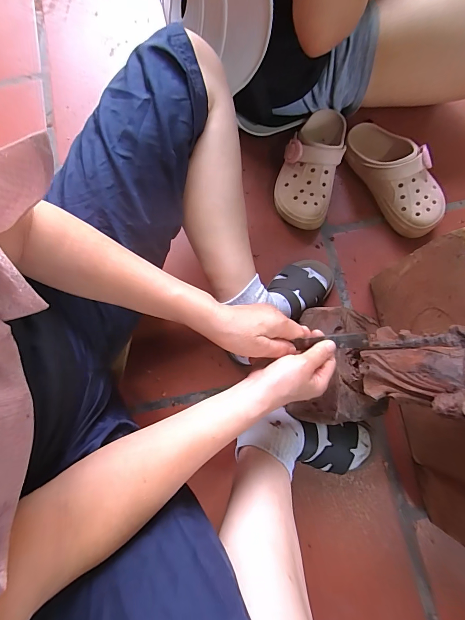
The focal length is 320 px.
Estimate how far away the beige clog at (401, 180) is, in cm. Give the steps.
Edge pixels: (361, 123), (434, 229)
Physical span ≈ 24.0 cm
Apparent span = √((434 − 361)² + (229 − 123)²) = 129 px
Depth = focal length × physical span ÷ apparent span = 320 × 24.0 ÷ 129 = 59.5 cm
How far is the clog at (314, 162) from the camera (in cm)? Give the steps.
Edge pixels: (328, 109), (293, 226)
Physical span ≈ 23.2 cm
Apparent span = √((328 − 293)² + (226 − 109)²) = 122 px
Depth = focal length × physical span ÷ apparent span = 320 × 23.2 ÷ 122 = 60.9 cm
